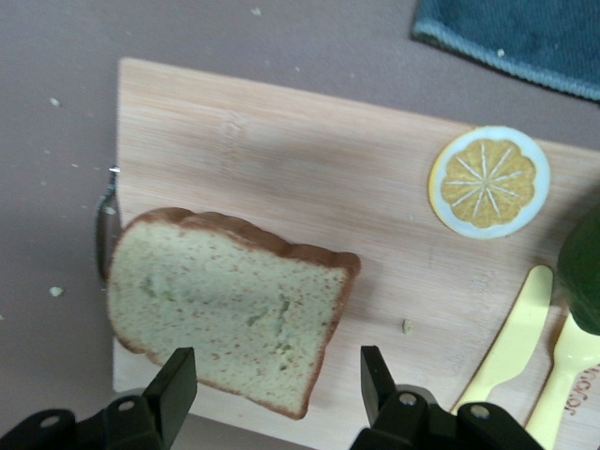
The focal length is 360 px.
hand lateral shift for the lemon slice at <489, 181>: 10.8 cm right
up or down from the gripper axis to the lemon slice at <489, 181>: up
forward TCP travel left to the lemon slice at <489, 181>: 3.1 cm
